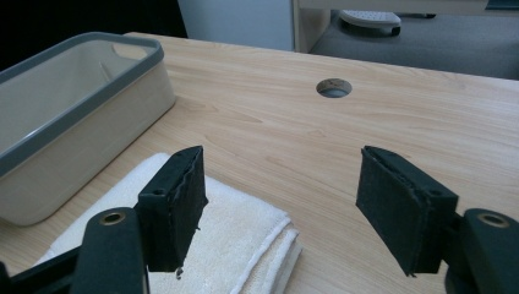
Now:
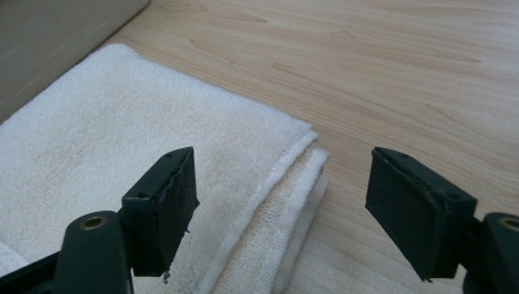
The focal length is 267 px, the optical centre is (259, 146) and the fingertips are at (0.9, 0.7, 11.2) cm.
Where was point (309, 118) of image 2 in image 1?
[291, 200]
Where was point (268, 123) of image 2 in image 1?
[259, 213]
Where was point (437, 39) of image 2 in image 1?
[382, 139]
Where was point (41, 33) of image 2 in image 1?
[101, 137]
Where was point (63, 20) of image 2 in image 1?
[116, 126]
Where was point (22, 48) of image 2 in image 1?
[89, 148]
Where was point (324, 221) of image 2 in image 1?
[299, 277]
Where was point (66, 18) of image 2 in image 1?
[119, 124]
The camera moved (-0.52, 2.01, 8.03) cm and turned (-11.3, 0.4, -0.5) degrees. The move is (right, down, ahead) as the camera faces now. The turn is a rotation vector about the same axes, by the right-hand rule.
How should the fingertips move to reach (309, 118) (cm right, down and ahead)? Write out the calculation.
In image 1: (291, 200)
Lens distortion: small
With the camera's turn undone = (291, 200) rotated by (11.3, -0.4, 0.5) degrees = (288, 147)
Parallax in y = 147 - 118 = 29 px
Pixels from centre = 147 - 146 = 1 px
Depth = (focal length × move down - pixels from centre × move ahead) / parallax = (267 × 2.01 - 1 × 8.03) / 29 = (536.67 - 8.03) / 29 = 528.64 / 29 = 18.2 cm
Right of the camera = (x - centre x) × depth / focal length = (309 - 259) × 18.2 / 267 = 3.4 cm
Down from the camera = (y - centre y) × depth / focal length = (118 - 146) × 18.2 / 267 = -1.9 cm
Offset = (right, down, depth) - fingertips = (3.4, -1.9, 18.2) - (0.9, 0.7, 11.2) = (2.5, -2.6, 7.0) cm
Is that point where the fingertips would close? no
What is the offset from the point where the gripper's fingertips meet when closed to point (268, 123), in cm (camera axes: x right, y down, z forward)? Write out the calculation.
In image 1: (259, 213)
Lens distortion: small
With the camera's turn undone = (259, 213) rotated by (11.3, -0.4, 0.5) degrees = (257, 159)
Parallax in y = 159 - 123 = 36 px
Pixels from centre = 159 - 146 = 13 px
Depth = (focal length × move down - pixels from centre × move ahead) / parallax = (267 × 2.01 - 13 × 8.03) / 36 = (536.67 - 104.39) / 36 = 432.28 / 36 = 12.0 cm
Right of the camera = (x - centre x) × depth / focal length = (268 - 259) × 12.0 / 267 = 0.4 cm
Down from the camera = (y - centre y) × depth / focal length = (123 - 146) × 12.0 / 267 = -1.0 cm
Offset = (right, down, depth) - fingertips = (0.4, -1.0, 12.0) - (0.9, 0.7, 11.2) = (-0.5, -1.7, 0.8) cm
Is that point where the fingertips would close? maybe
